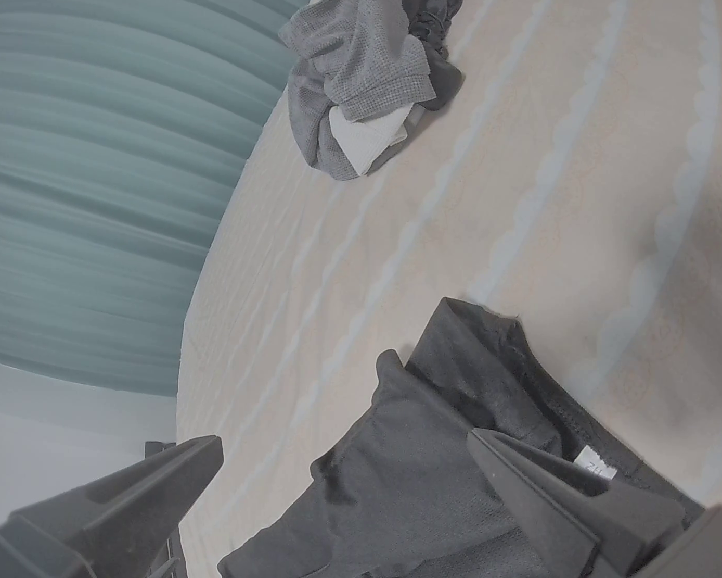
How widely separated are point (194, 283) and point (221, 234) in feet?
2.619

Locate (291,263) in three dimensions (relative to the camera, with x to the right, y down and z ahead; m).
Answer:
(-0.098, -0.037, 0.372)

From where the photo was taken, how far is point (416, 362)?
161 millimetres

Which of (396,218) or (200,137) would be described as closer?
(396,218)

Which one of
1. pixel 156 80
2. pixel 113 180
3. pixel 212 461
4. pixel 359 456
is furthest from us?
pixel 113 180

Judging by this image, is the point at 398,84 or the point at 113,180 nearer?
the point at 398,84

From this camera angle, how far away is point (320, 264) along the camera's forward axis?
1.005 ft

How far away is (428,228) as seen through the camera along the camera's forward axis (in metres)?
0.202

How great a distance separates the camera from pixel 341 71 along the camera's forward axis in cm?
19.4

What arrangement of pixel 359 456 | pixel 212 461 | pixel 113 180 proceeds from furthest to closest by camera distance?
1. pixel 113 180
2. pixel 359 456
3. pixel 212 461

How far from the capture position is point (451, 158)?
0.660 ft

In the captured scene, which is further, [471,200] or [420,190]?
[420,190]

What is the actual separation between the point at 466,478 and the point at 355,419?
108mm

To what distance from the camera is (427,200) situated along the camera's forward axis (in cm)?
20.9

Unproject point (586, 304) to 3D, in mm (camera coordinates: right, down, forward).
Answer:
(111, 6, 112)

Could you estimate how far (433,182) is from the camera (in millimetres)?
209

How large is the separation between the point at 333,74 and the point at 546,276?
253mm

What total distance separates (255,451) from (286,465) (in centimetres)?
9.6

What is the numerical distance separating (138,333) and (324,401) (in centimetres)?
211.6

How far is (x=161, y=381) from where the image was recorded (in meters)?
1.931

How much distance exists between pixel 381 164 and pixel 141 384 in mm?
2678

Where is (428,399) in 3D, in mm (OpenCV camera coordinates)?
(38, 60, 141)

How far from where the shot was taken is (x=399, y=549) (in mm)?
122
